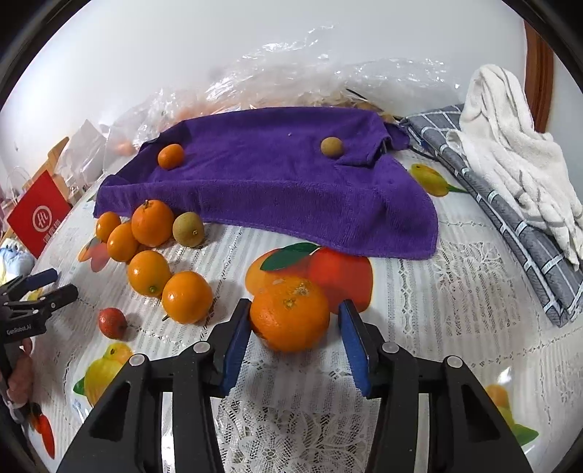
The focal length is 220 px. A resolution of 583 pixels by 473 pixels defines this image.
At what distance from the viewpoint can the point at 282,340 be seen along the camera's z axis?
9.3cm

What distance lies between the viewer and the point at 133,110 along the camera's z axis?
31.4 cm

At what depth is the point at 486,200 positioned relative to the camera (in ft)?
0.507

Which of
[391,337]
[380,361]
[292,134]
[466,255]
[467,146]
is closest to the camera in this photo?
[380,361]

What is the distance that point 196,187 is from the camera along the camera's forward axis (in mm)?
167

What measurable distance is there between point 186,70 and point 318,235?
501mm

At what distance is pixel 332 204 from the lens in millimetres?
145

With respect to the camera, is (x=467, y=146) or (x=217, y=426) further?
(x=467, y=146)

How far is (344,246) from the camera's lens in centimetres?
14.9

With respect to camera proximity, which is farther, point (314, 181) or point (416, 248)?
point (314, 181)

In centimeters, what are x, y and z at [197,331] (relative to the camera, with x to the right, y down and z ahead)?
(-6.2, 5.3, 12.5)

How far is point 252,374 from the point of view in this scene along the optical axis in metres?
0.106

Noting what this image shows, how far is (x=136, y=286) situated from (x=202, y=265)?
53mm

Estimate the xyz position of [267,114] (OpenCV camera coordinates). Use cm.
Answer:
(-4.2, -20.0, 29.4)

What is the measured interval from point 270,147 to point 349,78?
151 millimetres

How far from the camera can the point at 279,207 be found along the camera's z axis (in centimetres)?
15.9

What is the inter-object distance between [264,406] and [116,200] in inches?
10.59

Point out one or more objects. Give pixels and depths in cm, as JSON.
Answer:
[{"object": "tiny red fruit", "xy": [112, 322], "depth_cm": 11.1}, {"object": "purple towel", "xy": [276, 192], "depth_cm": 15.4}, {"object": "fruit-printed tablecloth", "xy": [437, 327], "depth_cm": 11.0}]
